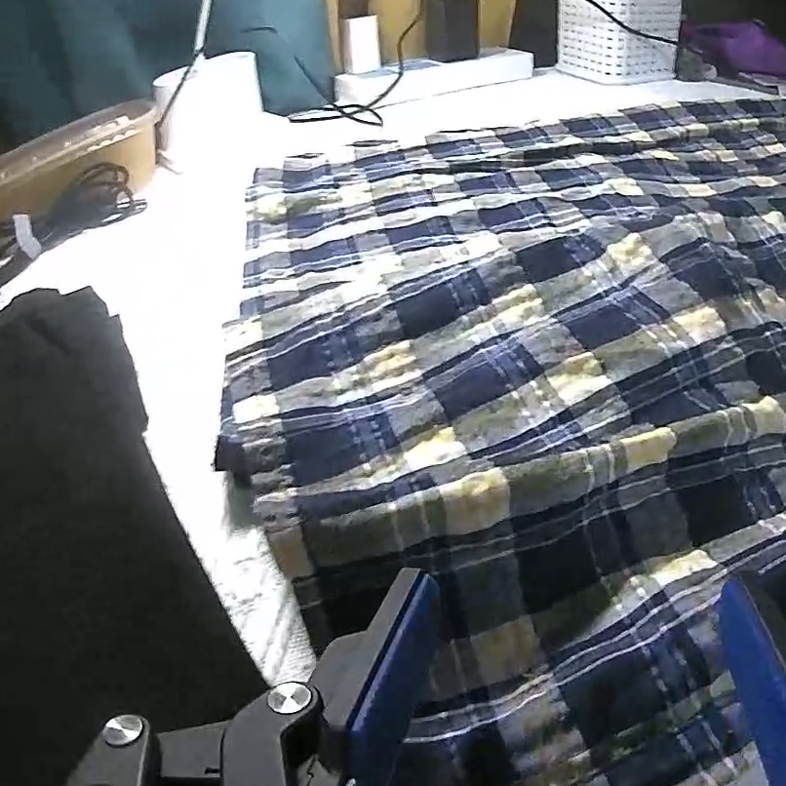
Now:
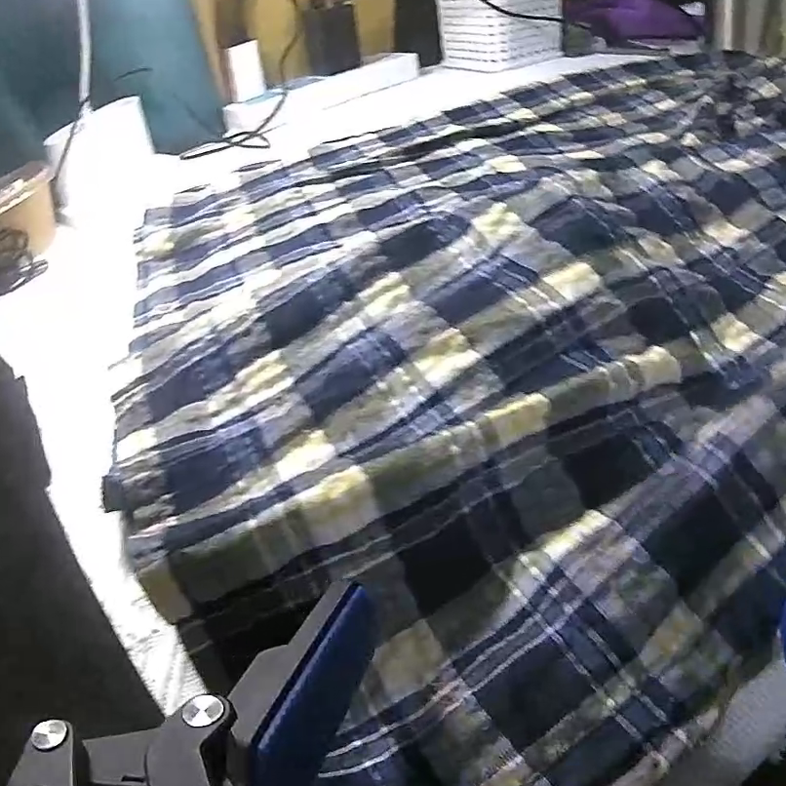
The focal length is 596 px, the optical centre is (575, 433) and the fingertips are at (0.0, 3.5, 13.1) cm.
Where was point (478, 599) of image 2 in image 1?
[581, 605]
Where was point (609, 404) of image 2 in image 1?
[724, 446]
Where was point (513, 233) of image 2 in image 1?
[645, 266]
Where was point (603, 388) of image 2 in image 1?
[721, 431]
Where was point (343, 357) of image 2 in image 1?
[475, 359]
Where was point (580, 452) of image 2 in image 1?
[693, 488]
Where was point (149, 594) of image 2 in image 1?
[274, 556]
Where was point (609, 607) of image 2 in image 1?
[701, 634]
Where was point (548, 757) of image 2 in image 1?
[611, 757]
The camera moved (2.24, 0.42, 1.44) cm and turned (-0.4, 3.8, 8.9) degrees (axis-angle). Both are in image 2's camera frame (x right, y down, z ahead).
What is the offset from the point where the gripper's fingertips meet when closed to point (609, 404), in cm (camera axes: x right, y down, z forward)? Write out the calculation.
Same point in image 1: (724, 446)
Lens distortion: small
With the camera's turn undone = (724, 446) rotated by (0.4, -3.8, -8.9) degrees = (683, 422)
Parallax in x = 683 - 609 = 74 px
Pixels from centre = 683 - 575 = 108 px
Depth = (focal length · move right - pixels from centre · move ahead) / parallax = (596 · 2.24 - 108 · 1.44) / 74 = (1335.04 - 155.52) / 74 = 1179.52 / 74 = 15.9 cm
Right of the camera = (x - centre x) · depth / focal length = (609 - 575) · 15.9 / 596 = 0.9 cm
Down from the camera = (y - centre y) · depth / focal length = (404 - 433) · 15.9 / 596 = -0.8 cm
From the fingertips = (right, down, depth) - fingertips = (0.9, -0.8, 15.9) - (0.0, 3.5, 13.1) = (0.9, -4.3, 2.8) cm
Would closing now pinch that exact spot? no
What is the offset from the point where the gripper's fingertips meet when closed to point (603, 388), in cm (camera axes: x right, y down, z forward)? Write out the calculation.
Same point in image 1: (721, 431)
Lens distortion: small
With the camera's turn undone = (721, 431) rotated by (0.4, -3.8, -8.9) degrees = (678, 408)
Parallax in x = 678 - 603 = 75 px
Pixels from centre = 678 - 575 = 103 px
Depth = (focal length · move right - pixels from centre · move ahead) / parallax = (596 · 2.24 - 103 · 1.44) / 75 = (1335.04 - 148.32) / 75 = 1186.72 / 75 = 15.8 cm
Right of the camera = (x - centre x) · depth / focal length = (603 - 575) · 15.8 / 596 = 0.7 cm
Down from the camera = (y - centre y) · depth / focal length = (388 - 433) · 15.8 / 596 = -1.2 cm
From the fingertips = (right, down, depth) - fingertips = (0.7, -1.2, 15.8) - (0.0, 3.5, 13.1) = (0.7, -4.7, 2.7) cm
Would closing now pinch that exact spot? no
